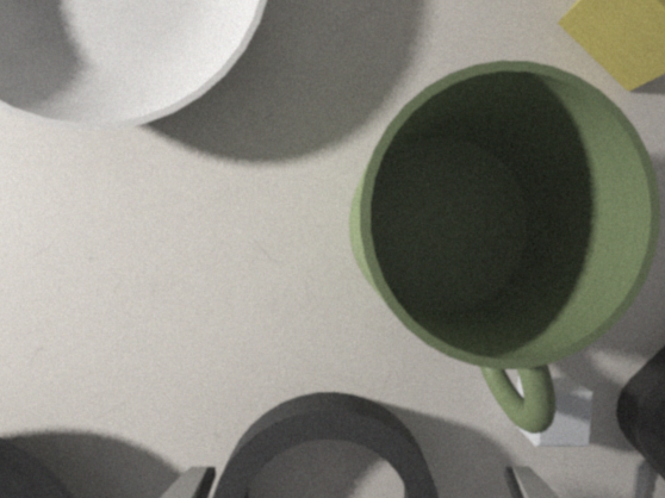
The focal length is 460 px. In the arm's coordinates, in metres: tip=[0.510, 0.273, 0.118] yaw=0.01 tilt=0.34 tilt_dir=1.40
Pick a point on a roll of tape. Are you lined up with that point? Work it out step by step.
Roll of tape: at (325, 423)
Where the gripper would land: (354, 414)
Offset right in the picture ≈ -0.012 m
Offset up in the picture ≈ -0.004 m
Picture right, in the arm's axes = (cos(yaw), sin(yaw)) = (cos(0.01), sin(0.01)) = (1.000, 0.010)
Picture up, in the arm's axes = (-sin(yaw), cos(yaw)) = (-0.010, 1.000)
Move = offset right × picture right + offset up × picture up = -0.012 × (1.000, 0.010) + (-0.004) × (-0.010, 1.000) = (-0.012, -0.004) m
New position = tip + move = (0.510, 0.273) + (-0.012, -0.004) = (0.498, 0.269) m
Length of the move = √((-0.012)² + (-0.004)²) = 0.013 m
Lined up (within 0.02 m)? 0.013 < 0.02, so yes
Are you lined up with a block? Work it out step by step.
Block: at (653, 18)
Where the gripper would land: (354, 414)
Offset right in the picture ≈ 0.119 m
Offset up in the picture ≈ 0.164 m
Picture right, in the arm's axes = (cos(yaw), sin(yaw)) = (cos(0.01), sin(0.01)) = (1.000, 0.010)
Picture up, in the arm's axes = (-sin(yaw), cos(yaw)) = (-0.010, 1.000)
Move = offset right × picture right + offset up × picture up = 0.119 × (1.000, 0.010) + 0.164 × (-0.010, 1.000) = (0.117, 0.165) m
New position = tip + move = (0.510, 0.273) + (0.117, 0.165) = (0.627, 0.438) m
Length of the move = √(0.117² + 0.165²) = 0.202 m
Lined up (within 0.02 m)? 0.202 ≥ 0.02, so no
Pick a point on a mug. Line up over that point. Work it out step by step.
Mug: at (508, 223)
Where the gripper would land: (354, 414)
Offset right in the picture ≈ 0.076 m
Offset up in the picture ≈ 0.083 m
Picture right, in the arm's axes = (cos(yaw), sin(yaw)) = (cos(0.01), sin(0.01)) = (1.000, 0.010)
Picture up, in the arm's axes = (-sin(yaw), cos(yaw)) = (-0.010, 1.000)
Move = offset right × picture right + offset up × picture up = 0.076 × (1.000, 0.010) + 0.083 × (-0.010, 1.000) = (0.075, 0.084) m
New position = tip + move = (0.510, 0.273) + (0.075, 0.084) = (0.585, 0.357) m
Length of the move = √(0.075² + 0.084²) = 0.113 m
Lined up to begin with (within 0.02 m)? 0.113 ≥ 0.02, so no
